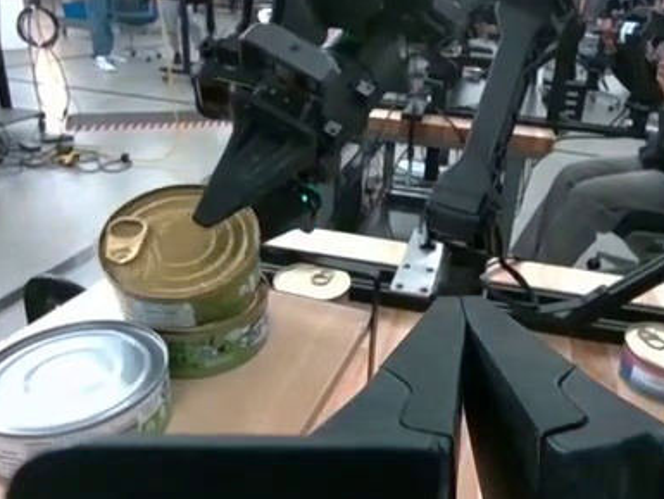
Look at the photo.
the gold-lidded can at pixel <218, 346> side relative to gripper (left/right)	Left.
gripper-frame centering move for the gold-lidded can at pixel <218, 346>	Left by 0.120 meters / down by 0.113 meters.
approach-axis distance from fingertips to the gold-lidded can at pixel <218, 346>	0.174 meters.
